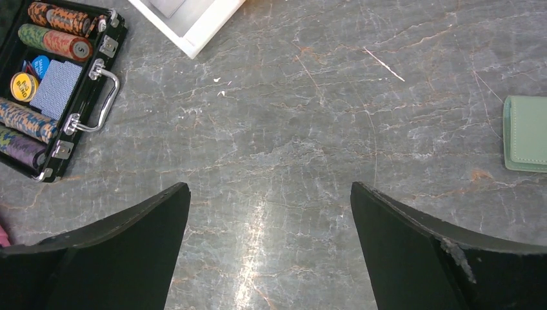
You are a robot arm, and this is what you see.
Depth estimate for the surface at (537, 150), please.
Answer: about 27.0 centimetres
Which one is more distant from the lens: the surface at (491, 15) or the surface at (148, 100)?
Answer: the surface at (148, 100)
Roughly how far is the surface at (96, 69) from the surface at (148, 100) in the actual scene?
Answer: about 9.6 centimetres
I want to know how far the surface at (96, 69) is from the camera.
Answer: about 43.8 centimetres
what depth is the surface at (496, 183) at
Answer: about 29.2 centimetres
